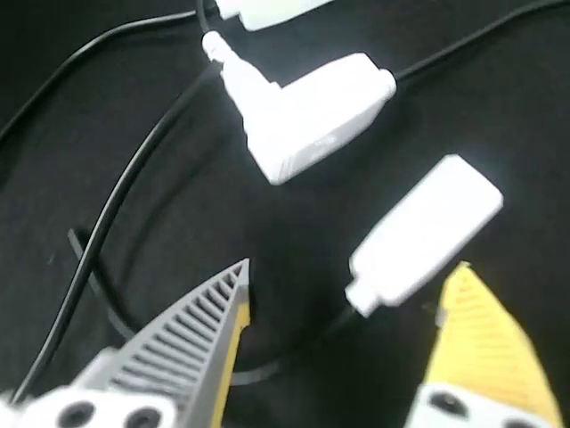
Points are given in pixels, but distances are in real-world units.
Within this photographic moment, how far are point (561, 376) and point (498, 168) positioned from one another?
7.2 cm

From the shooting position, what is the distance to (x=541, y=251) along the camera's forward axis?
14.0 cm

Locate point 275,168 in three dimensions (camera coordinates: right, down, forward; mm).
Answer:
(0, -14, 134)

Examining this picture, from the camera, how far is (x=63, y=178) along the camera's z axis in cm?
14.8

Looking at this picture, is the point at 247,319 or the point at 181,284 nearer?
the point at 247,319

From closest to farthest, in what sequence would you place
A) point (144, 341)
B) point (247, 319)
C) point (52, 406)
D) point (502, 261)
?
point (52, 406)
point (144, 341)
point (247, 319)
point (502, 261)

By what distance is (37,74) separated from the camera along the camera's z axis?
15.7 centimetres

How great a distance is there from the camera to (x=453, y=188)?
4.80 inches

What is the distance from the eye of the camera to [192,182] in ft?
0.483

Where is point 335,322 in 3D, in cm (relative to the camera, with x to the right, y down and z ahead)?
(2.0, 3.8, 13.7)

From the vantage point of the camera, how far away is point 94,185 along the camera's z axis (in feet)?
0.484

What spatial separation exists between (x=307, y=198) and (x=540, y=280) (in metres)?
0.084

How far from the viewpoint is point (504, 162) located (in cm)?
14.6

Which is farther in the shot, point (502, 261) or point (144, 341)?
point (502, 261)

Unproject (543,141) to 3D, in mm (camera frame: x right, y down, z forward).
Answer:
(97, -25, 148)

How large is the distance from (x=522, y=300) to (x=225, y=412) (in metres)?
0.105

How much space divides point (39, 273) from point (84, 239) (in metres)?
0.019

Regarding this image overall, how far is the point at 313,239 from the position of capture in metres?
0.142

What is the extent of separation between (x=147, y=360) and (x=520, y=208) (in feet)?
0.429

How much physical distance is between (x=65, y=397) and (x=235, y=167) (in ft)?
0.304

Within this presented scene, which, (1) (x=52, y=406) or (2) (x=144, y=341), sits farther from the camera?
(2) (x=144, y=341)

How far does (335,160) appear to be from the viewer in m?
0.148

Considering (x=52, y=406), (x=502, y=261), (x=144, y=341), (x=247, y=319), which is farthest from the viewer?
(x=502, y=261)
